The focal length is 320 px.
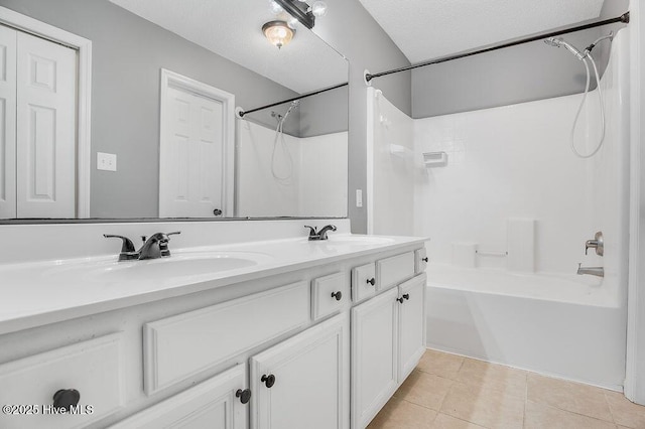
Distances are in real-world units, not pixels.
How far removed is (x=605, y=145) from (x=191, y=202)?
258 cm

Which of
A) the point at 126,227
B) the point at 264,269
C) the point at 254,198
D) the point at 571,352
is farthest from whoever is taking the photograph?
the point at 571,352

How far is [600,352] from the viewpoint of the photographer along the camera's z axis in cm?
177

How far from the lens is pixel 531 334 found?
6.46 ft

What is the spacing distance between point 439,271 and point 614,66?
1858 millimetres

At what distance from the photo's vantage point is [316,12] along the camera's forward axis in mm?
1648

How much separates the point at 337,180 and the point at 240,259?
1.13 m

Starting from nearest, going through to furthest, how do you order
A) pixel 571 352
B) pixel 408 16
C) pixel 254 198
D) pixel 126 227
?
pixel 126 227
pixel 254 198
pixel 571 352
pixel 408 16

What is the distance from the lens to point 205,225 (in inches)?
48.8

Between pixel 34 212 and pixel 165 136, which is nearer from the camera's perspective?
pixel 34 212

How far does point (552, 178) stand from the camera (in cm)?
263

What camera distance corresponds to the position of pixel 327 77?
1.95 meters

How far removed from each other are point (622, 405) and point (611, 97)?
1.76 meters

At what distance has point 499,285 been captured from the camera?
2.54m

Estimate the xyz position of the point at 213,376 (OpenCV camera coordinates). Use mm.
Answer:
(-235, 348, 684)

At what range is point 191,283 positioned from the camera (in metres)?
0.61

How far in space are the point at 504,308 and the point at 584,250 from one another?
104 cm

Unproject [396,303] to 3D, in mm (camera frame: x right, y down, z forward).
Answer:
(352, 423, 1509)

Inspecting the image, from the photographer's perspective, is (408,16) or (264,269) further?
(408,16)

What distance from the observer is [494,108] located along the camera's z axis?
2.88 metres

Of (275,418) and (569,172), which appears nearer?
(275,418)

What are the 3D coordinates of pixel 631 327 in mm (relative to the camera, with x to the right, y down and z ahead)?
(1611, 591, 1657)

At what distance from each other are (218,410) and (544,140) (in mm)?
3065
